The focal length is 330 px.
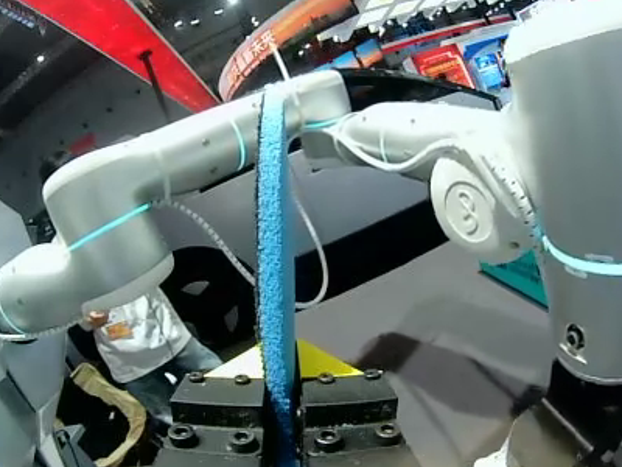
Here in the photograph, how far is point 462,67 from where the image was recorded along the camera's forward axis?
5.728 metres

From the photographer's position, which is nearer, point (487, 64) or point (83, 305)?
point (83, 305)

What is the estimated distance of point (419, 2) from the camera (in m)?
5.408

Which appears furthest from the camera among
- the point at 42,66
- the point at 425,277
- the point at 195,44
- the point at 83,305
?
the point at 195,44

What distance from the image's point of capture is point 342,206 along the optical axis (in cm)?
274.4

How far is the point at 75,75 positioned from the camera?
4410mm

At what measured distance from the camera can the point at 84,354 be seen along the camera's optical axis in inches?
96.81

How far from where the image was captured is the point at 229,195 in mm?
2599

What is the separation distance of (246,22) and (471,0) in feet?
16.990

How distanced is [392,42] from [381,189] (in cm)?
457.6

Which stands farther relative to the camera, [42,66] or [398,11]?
[398,11]

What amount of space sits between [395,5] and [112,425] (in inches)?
296.33

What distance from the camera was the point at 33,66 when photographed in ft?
11.643

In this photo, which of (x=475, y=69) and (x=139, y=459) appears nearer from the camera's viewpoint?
(x=139, y=459)

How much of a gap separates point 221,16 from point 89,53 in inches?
98.42

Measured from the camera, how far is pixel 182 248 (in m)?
2.586

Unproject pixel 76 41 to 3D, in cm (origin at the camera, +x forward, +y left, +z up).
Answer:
(372.5, 379.6, 317.7)

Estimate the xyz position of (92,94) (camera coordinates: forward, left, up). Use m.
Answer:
(4.639, 3.923, 2.529)

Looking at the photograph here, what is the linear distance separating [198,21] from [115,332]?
5.856m

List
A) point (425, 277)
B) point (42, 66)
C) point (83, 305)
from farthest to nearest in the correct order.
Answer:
point (42, 66), point (425, 277), point (83, 305)

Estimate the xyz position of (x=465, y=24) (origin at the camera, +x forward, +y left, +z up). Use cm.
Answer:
(572.3, -358.8, 460.8)

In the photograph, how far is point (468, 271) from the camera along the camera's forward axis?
0.805 meters

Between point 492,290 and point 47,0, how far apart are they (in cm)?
572.1
